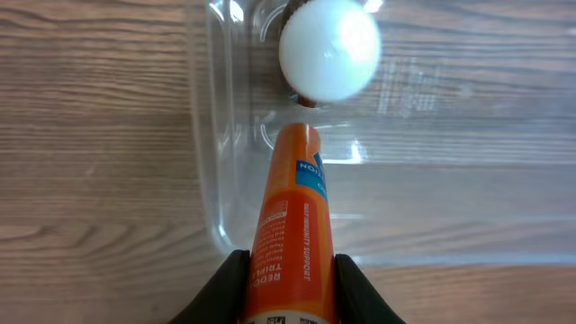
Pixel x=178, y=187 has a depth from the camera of 22.4 cm.
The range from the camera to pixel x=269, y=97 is 20.1 cm.
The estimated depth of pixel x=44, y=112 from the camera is 19.8 cm.
